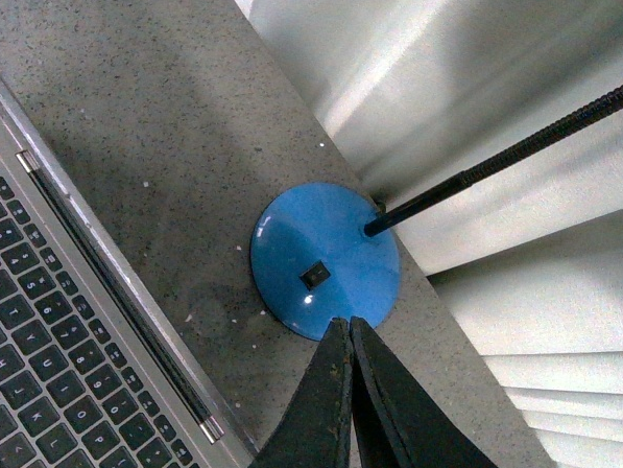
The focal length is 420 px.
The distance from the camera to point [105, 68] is 34.0 cm.
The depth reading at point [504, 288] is 36.0 cm.
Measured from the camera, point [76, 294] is 27.1 cm away.
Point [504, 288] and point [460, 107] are 15.8 cm apart.
